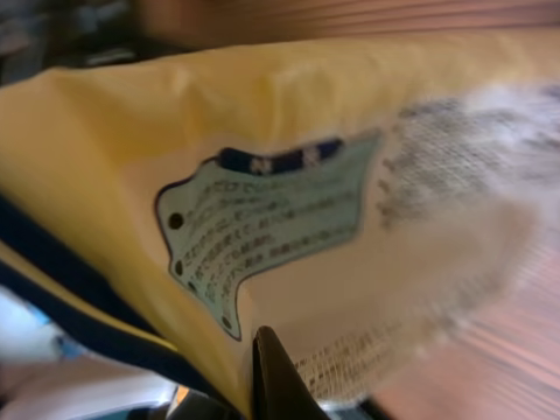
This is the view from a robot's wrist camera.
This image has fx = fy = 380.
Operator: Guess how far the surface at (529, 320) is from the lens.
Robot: About 25.2 cm.
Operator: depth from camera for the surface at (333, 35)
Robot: About 28.0 cm.
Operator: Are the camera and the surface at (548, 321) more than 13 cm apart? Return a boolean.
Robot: True
